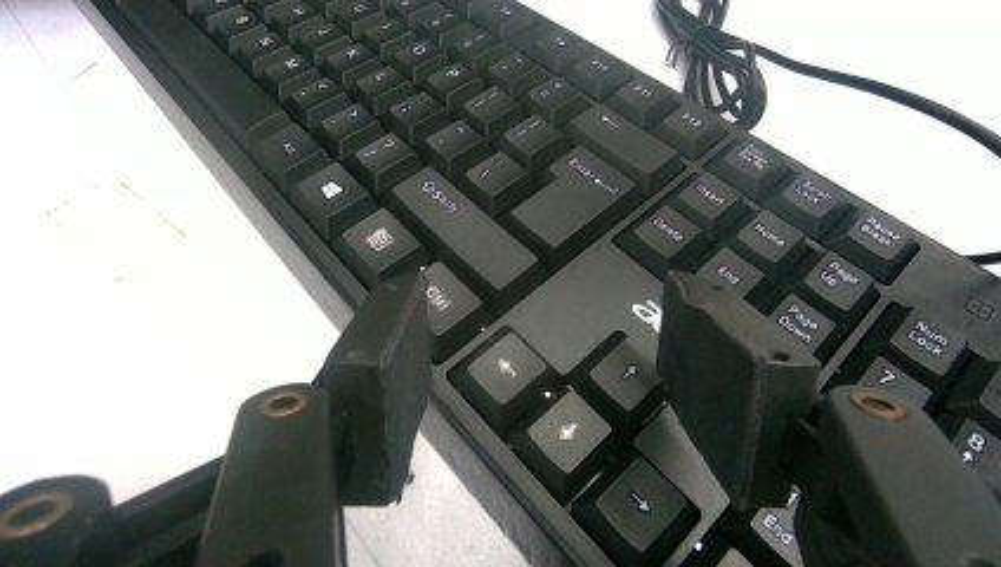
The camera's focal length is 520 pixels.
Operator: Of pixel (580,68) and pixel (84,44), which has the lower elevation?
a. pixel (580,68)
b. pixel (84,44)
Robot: b
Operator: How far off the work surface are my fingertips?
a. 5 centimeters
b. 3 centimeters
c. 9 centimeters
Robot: b
